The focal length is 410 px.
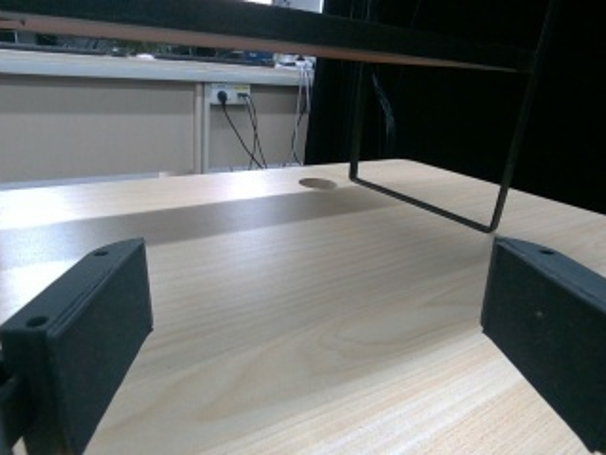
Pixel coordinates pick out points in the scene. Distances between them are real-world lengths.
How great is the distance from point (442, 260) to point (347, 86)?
3.964 ft

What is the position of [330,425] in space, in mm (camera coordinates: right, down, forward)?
(9, 69, 143)

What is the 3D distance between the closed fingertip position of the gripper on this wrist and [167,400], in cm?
8.3

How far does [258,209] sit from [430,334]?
0.194 metres

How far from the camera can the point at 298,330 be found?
194 millimetres

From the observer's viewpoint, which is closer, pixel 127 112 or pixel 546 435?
pixel 546 435

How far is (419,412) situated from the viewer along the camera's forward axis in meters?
0.153

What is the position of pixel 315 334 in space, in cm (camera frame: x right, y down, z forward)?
(0.6, 5.0, 19.2)

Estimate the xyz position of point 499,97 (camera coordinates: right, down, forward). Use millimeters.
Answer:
(470, -312, 1008)

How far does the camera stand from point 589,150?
87.2 cm

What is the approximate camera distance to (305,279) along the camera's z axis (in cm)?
24.2

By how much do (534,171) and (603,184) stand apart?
134 millimetres

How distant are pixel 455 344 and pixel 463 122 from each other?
1.016 m

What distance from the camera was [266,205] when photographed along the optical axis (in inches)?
14.29

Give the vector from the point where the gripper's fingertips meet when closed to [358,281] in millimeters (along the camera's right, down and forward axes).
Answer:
(29, 24, 133)

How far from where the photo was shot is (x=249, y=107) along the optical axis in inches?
59.61

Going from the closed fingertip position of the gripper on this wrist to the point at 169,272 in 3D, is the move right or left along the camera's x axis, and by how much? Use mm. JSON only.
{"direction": "left", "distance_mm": 81}

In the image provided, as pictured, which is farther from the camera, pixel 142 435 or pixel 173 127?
pixel 173 127

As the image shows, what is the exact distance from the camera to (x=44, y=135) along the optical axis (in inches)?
46.07

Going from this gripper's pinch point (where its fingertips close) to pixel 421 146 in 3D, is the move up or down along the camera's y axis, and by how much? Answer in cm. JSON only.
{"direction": "up", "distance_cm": 24.0}

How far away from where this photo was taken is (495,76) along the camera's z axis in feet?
3.341

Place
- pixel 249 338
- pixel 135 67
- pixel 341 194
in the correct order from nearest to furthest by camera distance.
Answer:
pixel 249 338 < pixel 341 194 < pixel 135 67

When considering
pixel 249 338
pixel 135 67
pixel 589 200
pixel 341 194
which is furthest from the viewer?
pixel 135 67

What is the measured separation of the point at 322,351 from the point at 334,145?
137.0cm

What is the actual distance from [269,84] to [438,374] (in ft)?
4.931

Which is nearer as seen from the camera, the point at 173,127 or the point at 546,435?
the point at 546,435

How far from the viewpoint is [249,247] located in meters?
0.277
